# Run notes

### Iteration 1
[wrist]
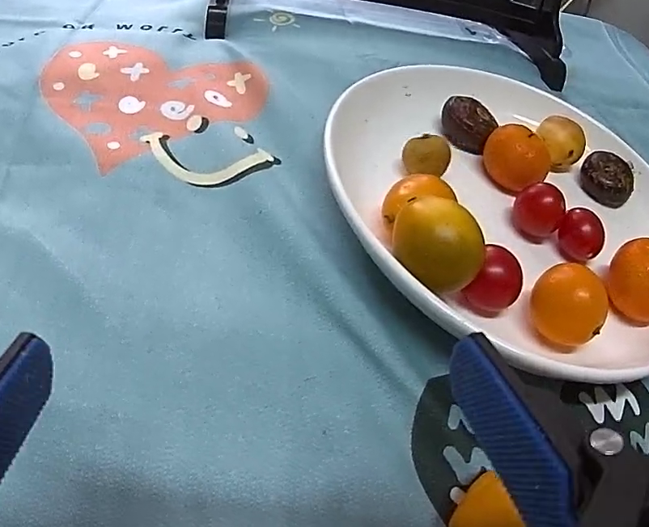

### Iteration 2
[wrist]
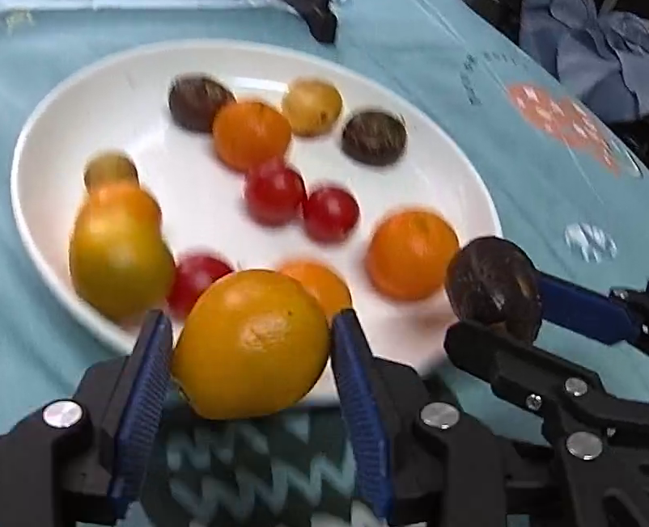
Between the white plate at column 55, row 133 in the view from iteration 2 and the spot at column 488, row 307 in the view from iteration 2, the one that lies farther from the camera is the white plate at column 55, row 133 in the view from iteration 2.
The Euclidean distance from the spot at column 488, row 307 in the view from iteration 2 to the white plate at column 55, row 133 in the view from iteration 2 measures 0.22 metres.
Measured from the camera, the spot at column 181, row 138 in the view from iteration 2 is 0.28 metres away.
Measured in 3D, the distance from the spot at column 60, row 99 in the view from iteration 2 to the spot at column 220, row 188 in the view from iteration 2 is 0.10 metres.
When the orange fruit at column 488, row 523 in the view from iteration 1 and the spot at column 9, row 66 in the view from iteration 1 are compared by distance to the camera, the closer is the orange fruit at column 488, row 523 in the view from iteration 1.
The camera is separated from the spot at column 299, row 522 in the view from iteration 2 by 0.17 metres.
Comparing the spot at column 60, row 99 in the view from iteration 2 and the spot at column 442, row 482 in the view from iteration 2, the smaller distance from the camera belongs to the spot at column 442, row 482 in the view from iteration 2.
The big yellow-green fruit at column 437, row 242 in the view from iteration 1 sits 0.19 metres from the camera.
